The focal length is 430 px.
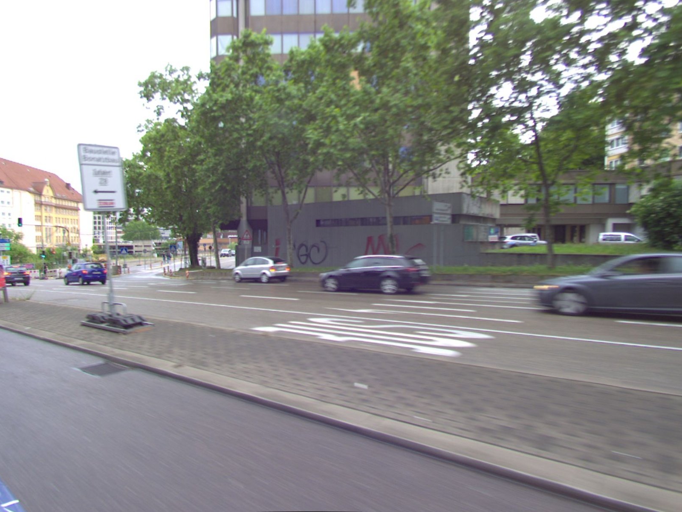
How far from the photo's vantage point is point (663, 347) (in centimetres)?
640

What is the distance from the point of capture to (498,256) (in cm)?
2629

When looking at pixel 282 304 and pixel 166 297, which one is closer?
pixel 282 304

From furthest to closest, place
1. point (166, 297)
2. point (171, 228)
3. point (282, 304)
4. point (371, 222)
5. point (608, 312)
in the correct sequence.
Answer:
point (171, 228), point (371, 222), point (166, 297), point (282, 304), point (608, 312)

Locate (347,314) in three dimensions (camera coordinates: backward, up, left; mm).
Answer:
(-10435, -1380, -138)

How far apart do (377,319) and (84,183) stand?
645 cm

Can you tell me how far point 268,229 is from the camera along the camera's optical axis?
41319 mm

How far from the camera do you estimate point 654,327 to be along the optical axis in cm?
849

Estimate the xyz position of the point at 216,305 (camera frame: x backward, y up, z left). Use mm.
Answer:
(-12872, -1488, 3833)

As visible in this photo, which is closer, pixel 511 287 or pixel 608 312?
pixel 608 312

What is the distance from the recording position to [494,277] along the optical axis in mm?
19788

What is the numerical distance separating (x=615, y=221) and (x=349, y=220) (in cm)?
2620

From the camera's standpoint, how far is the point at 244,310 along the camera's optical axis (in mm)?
11353

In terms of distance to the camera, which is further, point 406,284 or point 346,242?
point 346,242

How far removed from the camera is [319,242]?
34.3 m

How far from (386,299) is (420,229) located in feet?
50.1

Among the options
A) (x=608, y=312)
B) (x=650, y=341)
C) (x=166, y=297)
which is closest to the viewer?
(x=650, y=341)

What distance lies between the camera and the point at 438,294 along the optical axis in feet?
54.3

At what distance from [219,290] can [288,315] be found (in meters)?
11.5

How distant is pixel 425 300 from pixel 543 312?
4009 millimetres

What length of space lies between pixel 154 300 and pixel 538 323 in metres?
12.5

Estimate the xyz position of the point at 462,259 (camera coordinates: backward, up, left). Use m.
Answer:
(-27.59, -0.19, -7.68)

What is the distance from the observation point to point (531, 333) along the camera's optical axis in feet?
25.2
